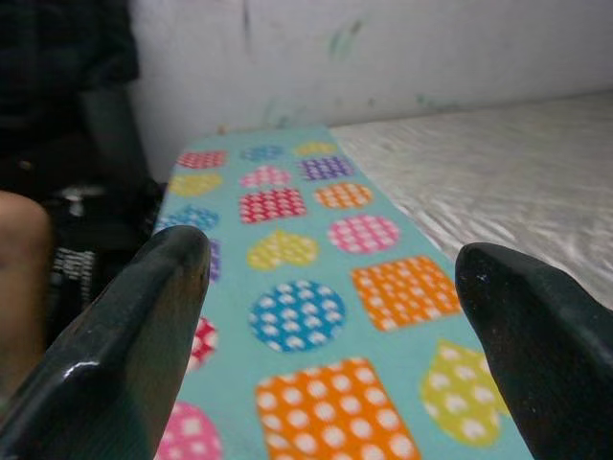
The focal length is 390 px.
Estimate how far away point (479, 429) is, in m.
0.37
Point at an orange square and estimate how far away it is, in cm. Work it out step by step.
Position in the image: (332, 412)
Edge pixels: (258, 408), (395, 408)
Apparent span = 395 - 258 = 137 px
Physical span ≈ 14.2 cm
Distance = focal length * physical span / apparent span = 390 * 14.2 / 137 = 40.4 cm
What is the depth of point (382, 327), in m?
0.50
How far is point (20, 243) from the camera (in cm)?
78.5
